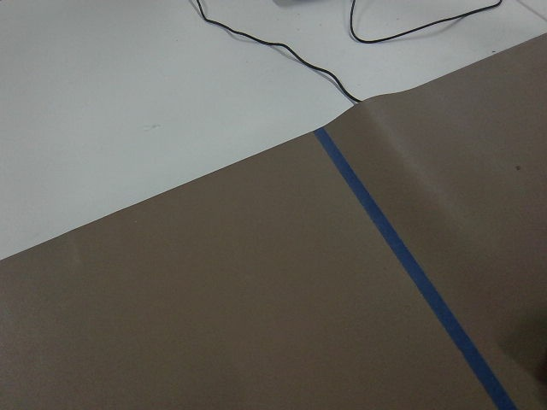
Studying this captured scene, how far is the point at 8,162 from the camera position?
536 mm

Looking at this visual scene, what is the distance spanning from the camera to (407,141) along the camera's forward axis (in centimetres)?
34.4

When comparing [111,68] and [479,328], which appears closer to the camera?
[479,328]

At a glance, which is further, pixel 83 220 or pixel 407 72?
pixel 407 72

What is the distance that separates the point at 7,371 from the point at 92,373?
2.63 inches

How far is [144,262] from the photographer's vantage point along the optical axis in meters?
0.318

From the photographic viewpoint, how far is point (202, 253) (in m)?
0.315

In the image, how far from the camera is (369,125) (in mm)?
356

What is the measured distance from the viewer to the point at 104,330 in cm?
29.3

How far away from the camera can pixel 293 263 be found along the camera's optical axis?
30.1 centimetres

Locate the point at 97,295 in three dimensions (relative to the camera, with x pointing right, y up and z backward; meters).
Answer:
(-0.137, -0.068, -0.309)

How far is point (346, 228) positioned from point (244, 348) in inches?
4.60

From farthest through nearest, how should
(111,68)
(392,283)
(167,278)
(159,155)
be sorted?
1. (111,68)
2. (159,155)
3. (167,278)
4. (392,283)

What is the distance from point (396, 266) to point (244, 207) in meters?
0.129

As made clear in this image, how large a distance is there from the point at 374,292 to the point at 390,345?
0.121 ft

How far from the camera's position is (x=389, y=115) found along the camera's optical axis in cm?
35.9

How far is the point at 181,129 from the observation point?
0.530m

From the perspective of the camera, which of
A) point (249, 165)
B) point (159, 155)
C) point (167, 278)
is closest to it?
point (167, 278)

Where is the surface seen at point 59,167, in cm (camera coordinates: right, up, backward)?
(-28.1, 5.2, -52.1)

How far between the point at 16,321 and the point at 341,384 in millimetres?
248

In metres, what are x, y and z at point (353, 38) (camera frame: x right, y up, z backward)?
(0.117, 0.249, -0.586)

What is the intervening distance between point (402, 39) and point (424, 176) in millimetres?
335
